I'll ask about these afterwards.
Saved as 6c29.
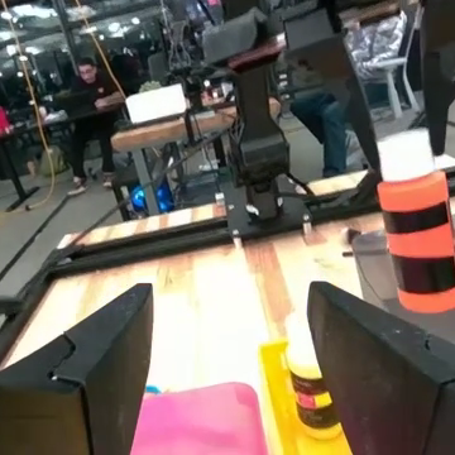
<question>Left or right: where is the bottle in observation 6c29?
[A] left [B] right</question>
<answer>[B]</answer>
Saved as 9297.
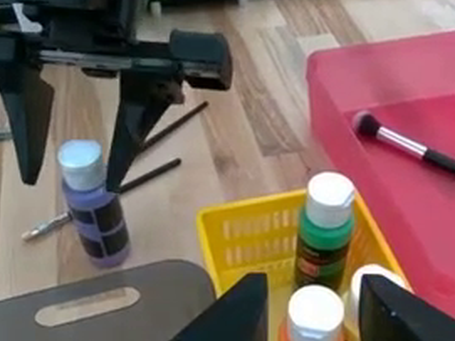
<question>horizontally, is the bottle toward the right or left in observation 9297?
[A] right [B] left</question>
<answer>[B]</answer>
